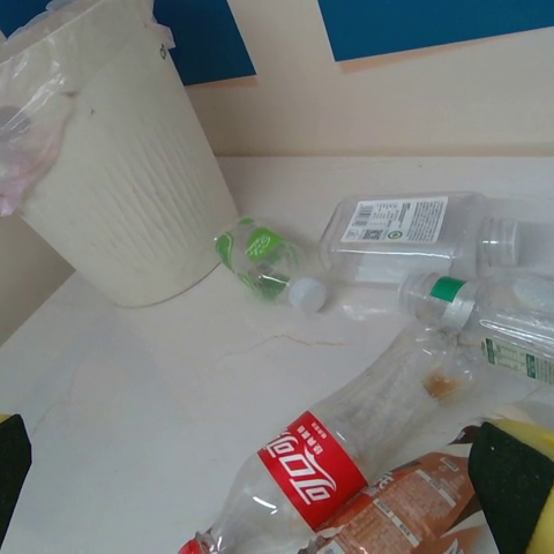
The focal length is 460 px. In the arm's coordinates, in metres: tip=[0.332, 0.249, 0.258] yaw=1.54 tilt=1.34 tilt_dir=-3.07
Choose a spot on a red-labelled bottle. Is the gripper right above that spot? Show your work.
Red-labelled bottle: at (314, 473)
Spot straight below the gripper: below the picture
Offset right in the picture ≈ -0.034 m
Offset up in the picture ≈ 0.080 m
Picture right, in the arm's axes = (cos(yaw), sin(yaw)) = (cos(1.54), sin(1.54)) = (0.031, 1.000)
Picture up, in the arm's axes = (-sin(yaw), cos(yaw)) = (-1.000, 0.031)
Move = offset right * picture right + offset up * picture up = -0.034 * (0.031, 1.000) + 0.080 * (-1.000, 0.031) = (-0.081, -0.032) m
Target = tip + move = (0.332, 0.249) + (-0.081, -0.032) = (0.251, 0.217) m
Length of the move = sqrt((-0.081)^2 + (-0.032)^2) = 0.087 m
Lined up (within 0.02 m)? 0.087 >= 0.02, so no
